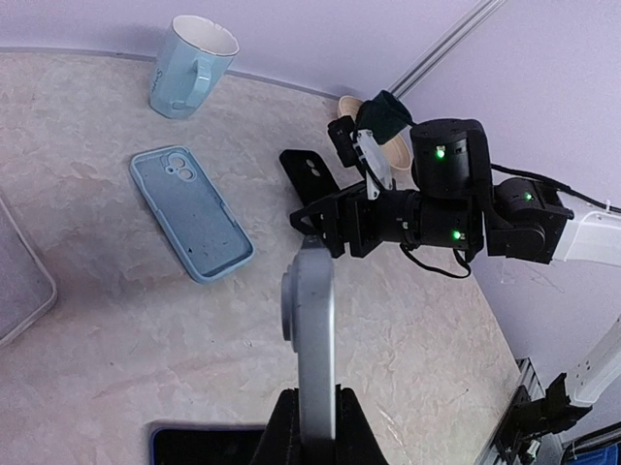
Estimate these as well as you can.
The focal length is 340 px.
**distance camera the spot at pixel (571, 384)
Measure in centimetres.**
40.0 centimeters

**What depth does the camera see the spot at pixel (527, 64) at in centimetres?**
59.4 centimeters

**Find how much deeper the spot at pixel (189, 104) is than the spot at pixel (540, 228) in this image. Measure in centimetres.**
6.8 centimeters

